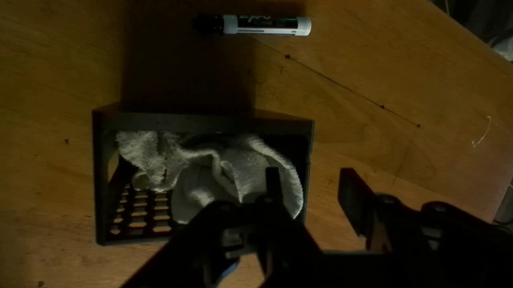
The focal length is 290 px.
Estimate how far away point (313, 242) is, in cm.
9.2
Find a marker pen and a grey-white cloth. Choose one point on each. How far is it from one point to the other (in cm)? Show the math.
Marker pen: pixel (223, 24), depth ≈ 28.2 cm
Grey-white cloth: pixel (213, 170), depth ≈ 20.1 cm
Difference across the image ≈ 13.3 cm
Depth difference = 28.2 − 20.1 = 8.1 cm
Total distance = √(difference across the image² + depth difference²) = √(13.3² + 8.1²) = 15.6 cm
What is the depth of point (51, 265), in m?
0.288
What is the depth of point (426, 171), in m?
0.420
